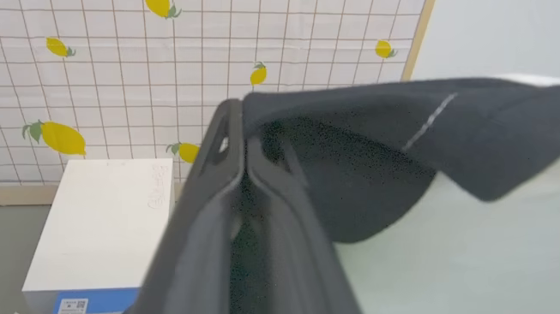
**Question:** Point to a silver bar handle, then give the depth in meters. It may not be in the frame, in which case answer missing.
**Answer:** missing

**Question:** Locate a lemon-printed backdrop and estimate the distance from the camera (meters). It may not be in the frame, in which case answer missing.
**Answer:** (23, 45), 0.642 m

